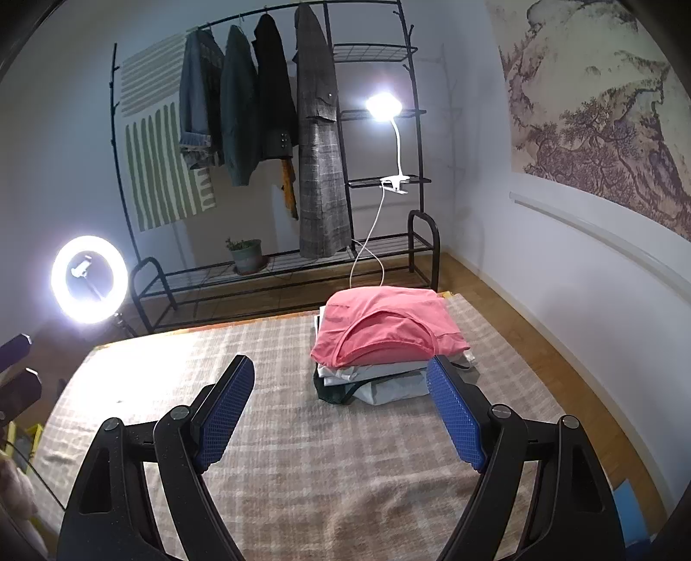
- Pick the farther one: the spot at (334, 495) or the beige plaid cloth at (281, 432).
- the beige plaid cloth at (281, 432)
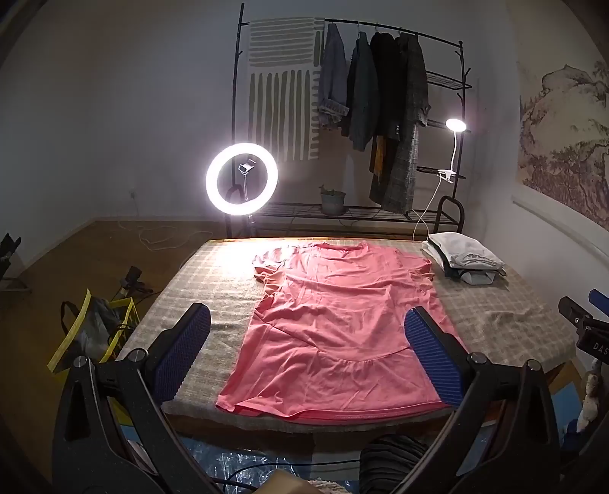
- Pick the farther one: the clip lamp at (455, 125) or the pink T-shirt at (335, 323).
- the clip lamp
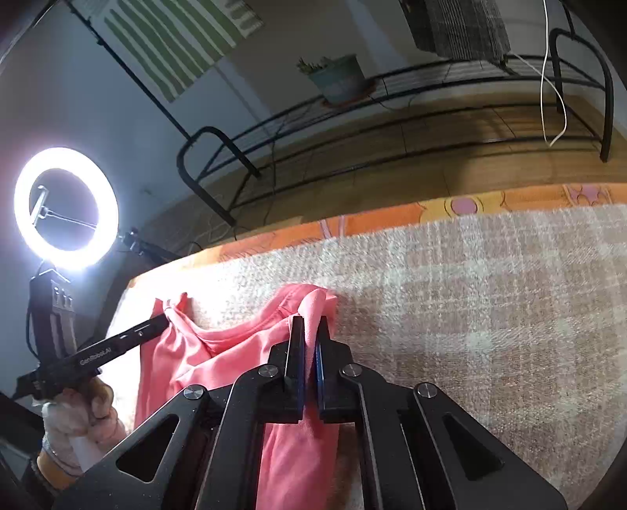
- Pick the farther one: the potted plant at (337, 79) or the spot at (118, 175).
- the spot at (118, 175)
